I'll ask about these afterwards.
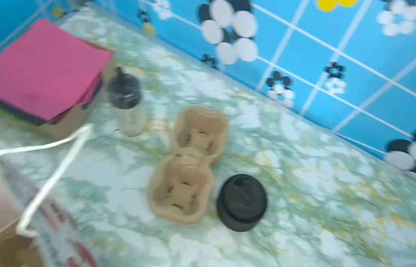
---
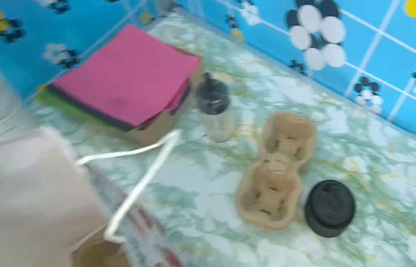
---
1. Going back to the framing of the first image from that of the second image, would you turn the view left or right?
right
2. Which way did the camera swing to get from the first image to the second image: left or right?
left
